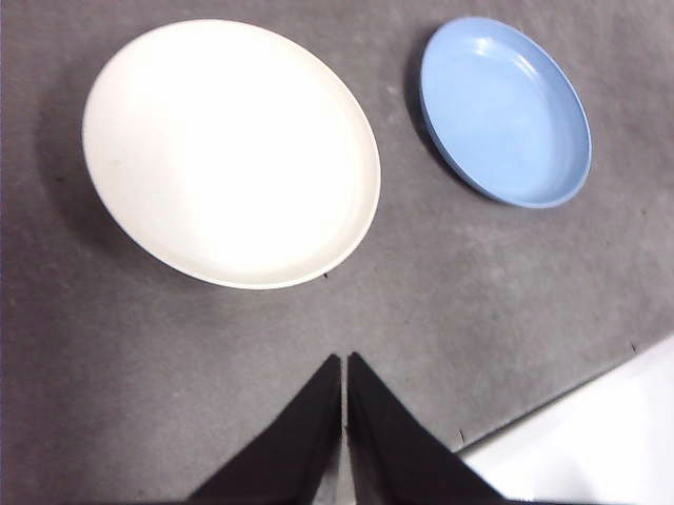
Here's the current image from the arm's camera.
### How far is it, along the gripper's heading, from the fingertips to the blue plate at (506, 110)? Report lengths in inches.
roughly 15.7 in

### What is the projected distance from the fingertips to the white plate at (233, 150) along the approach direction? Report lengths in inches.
roughly 9.7 in

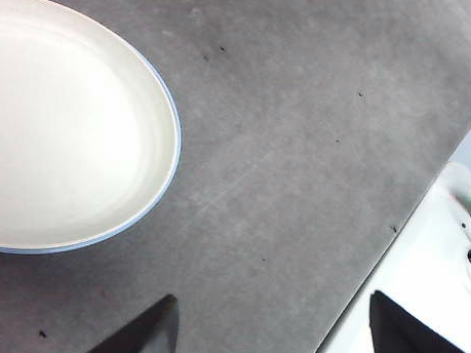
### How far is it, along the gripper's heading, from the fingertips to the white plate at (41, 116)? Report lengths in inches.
roughly 8.9 in

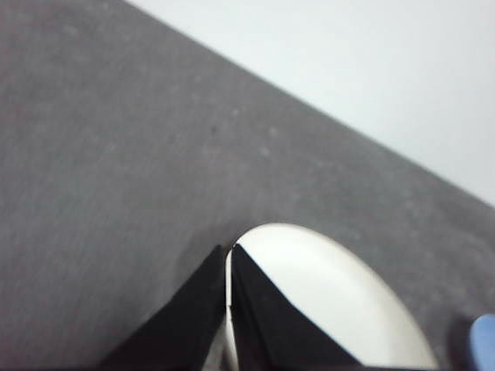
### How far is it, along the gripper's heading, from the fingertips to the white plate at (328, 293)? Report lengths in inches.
roughly 7.6 in

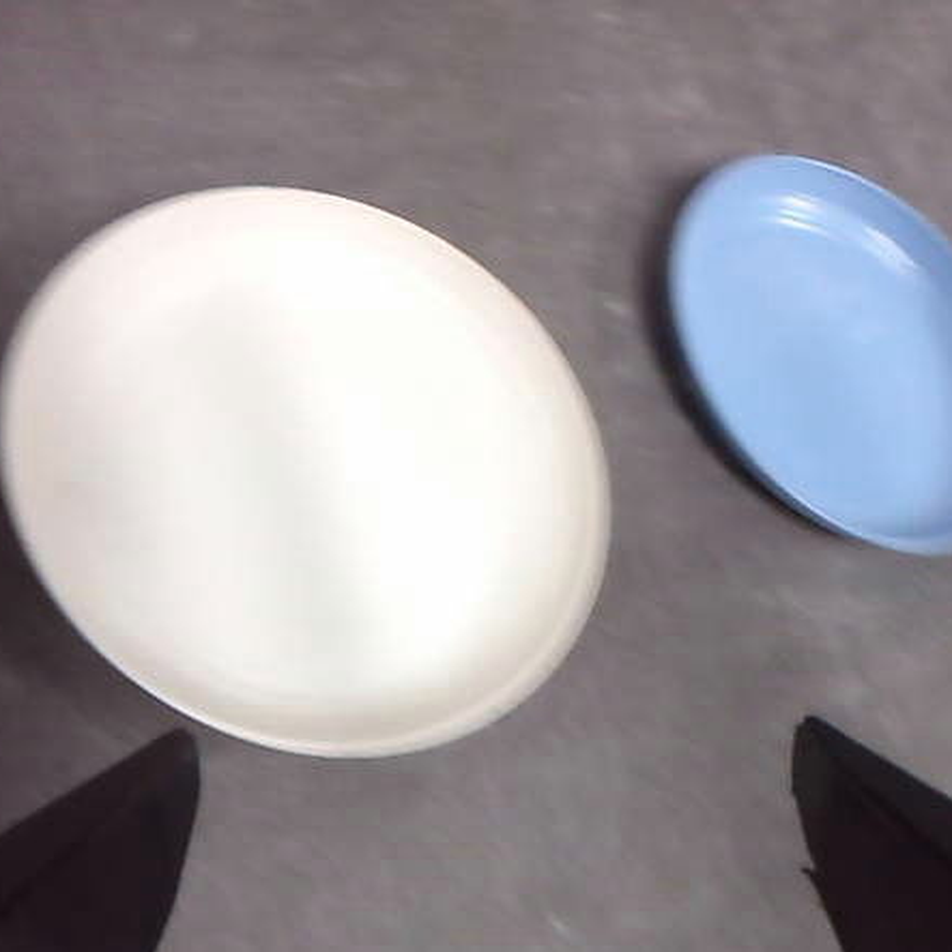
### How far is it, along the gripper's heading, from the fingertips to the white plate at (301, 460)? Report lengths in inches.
roughly 8.9 in

